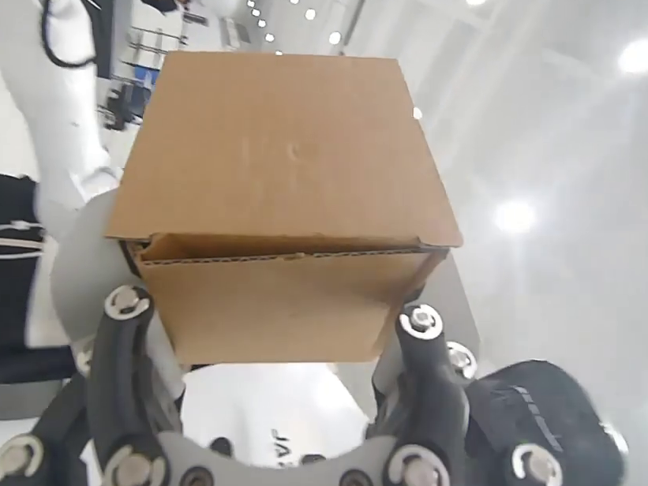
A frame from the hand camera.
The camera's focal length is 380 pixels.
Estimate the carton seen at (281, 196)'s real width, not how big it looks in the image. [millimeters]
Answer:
85 millimeters
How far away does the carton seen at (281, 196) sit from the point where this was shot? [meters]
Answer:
0.095 meters
